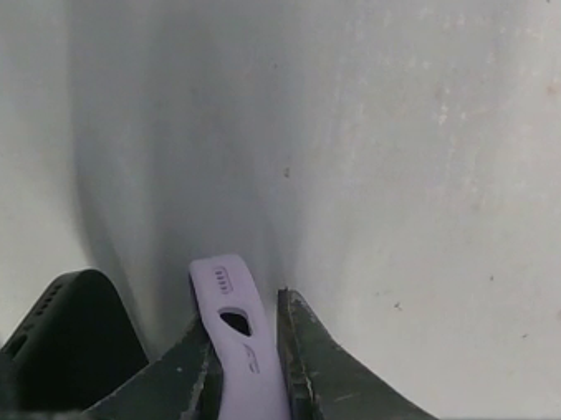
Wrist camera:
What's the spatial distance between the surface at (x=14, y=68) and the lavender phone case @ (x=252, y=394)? 85 mm
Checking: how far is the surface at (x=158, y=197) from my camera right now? 145 mm
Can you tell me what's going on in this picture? A dark gripper is holding a slim lavender item that looks like a phone case with cutouts, above a pale, speckled surface, with a black object at the lower left.
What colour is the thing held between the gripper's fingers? It is a pale lavender purple.
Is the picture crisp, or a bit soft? It is a bit soft and grainy, with fine details slightly blurred.
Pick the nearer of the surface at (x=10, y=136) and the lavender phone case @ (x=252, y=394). the lavender phone case @ (x=252, y=394)
